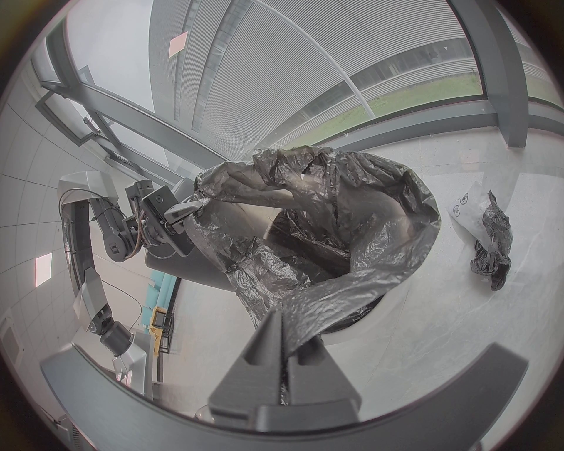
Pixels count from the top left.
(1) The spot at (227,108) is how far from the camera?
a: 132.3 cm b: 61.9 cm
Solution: b
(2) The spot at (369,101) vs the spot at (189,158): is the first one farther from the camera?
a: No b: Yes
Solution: a
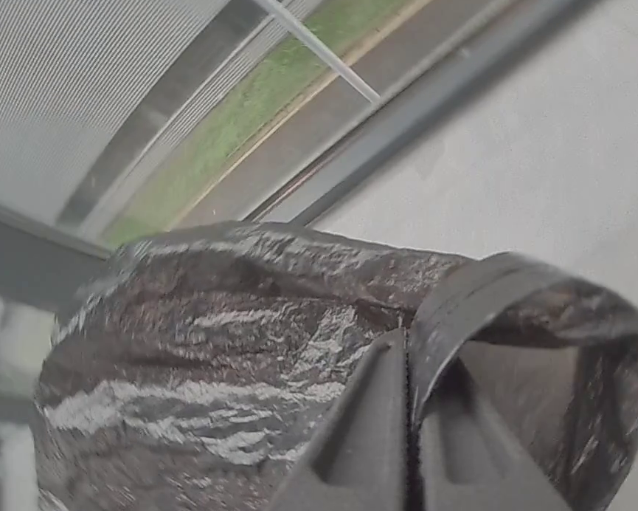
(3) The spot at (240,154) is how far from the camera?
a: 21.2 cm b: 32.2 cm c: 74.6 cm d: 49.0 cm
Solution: c
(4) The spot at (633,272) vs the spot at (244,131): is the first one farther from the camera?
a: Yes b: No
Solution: b
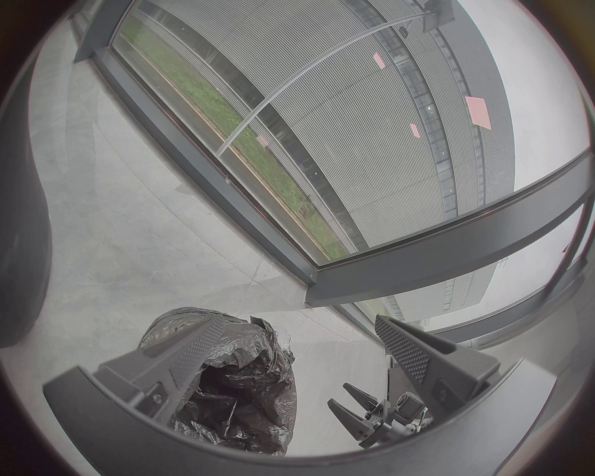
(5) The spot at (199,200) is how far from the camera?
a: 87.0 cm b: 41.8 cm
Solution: b
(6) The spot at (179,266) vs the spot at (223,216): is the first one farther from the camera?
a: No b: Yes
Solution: a
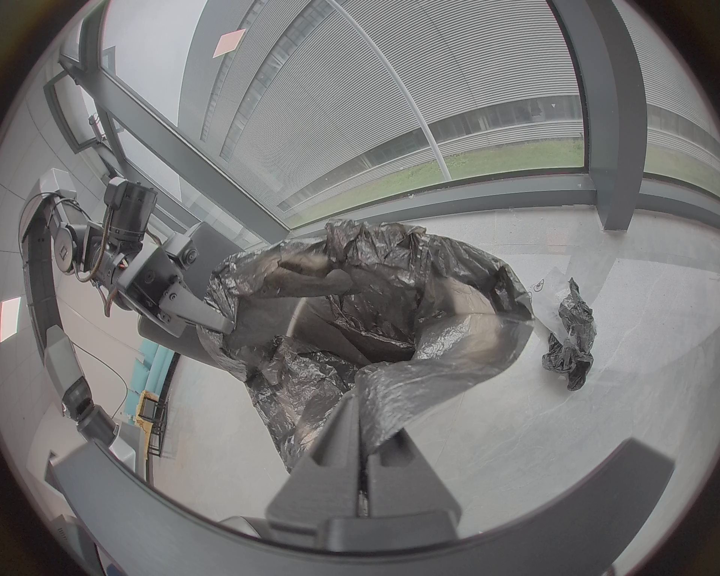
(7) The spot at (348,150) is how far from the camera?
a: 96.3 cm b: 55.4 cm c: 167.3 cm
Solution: b
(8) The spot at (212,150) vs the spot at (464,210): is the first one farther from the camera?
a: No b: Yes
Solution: b
